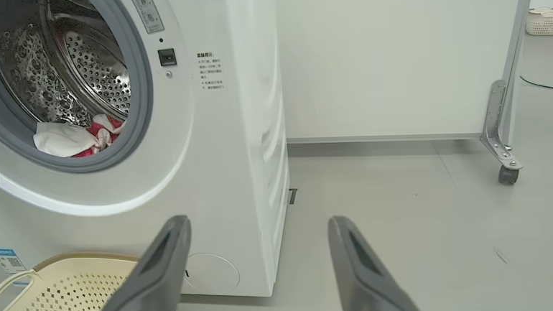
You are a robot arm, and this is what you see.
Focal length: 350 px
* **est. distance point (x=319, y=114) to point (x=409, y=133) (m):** 0.259
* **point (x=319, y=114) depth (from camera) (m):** 1.066
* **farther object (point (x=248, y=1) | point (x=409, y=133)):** point (x=409, y=133)
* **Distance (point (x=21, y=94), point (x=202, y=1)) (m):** 0.370
